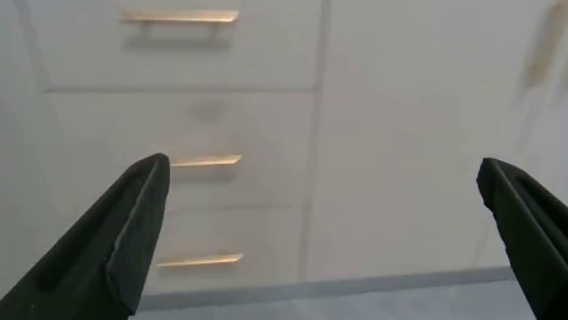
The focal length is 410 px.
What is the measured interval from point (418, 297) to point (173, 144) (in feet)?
2.317

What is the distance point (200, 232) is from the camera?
785 millimetres

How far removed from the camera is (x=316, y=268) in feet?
2.925

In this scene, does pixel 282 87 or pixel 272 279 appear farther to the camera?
pixel 272 279

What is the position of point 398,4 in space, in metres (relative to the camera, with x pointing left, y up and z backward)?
(-0.171, 0.231, -0.612)

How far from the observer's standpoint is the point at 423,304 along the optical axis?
97.6 cm

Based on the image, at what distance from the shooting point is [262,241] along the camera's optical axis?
32.30 inches

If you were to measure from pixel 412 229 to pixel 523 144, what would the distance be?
28.0 cm

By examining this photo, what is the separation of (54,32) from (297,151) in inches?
15.81

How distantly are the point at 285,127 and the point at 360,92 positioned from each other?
0.139 metres

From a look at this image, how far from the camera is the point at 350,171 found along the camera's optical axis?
2.506 ft

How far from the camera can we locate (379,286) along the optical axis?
3.240 ft

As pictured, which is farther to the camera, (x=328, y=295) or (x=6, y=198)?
(x=328, y=295)

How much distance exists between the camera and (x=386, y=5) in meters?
0.611

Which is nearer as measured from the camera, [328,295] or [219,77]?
[219,77]

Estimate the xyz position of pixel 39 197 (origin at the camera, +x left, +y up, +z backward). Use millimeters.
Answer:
(413, -63, -699)

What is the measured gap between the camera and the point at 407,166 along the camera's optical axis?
0.779 meters

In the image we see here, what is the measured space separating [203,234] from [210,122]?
24.0 centimetres

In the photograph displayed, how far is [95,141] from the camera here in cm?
65.7

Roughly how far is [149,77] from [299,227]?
1.309ft

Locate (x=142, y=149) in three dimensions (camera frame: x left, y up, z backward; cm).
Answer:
(23.0, 1.7, -67.8)
